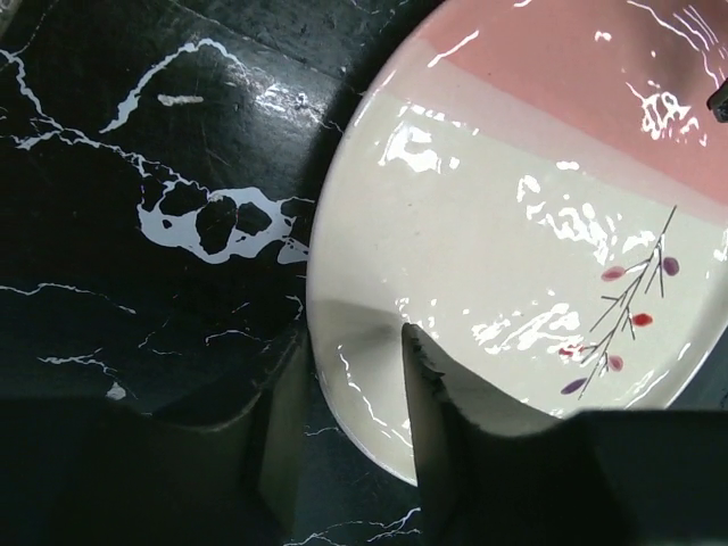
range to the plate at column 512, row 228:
158 mm
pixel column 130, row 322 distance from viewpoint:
133 mm
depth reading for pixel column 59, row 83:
110 mm
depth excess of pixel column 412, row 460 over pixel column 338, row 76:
50 mm
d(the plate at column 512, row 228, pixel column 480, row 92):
48 mm
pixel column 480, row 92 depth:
139 mm
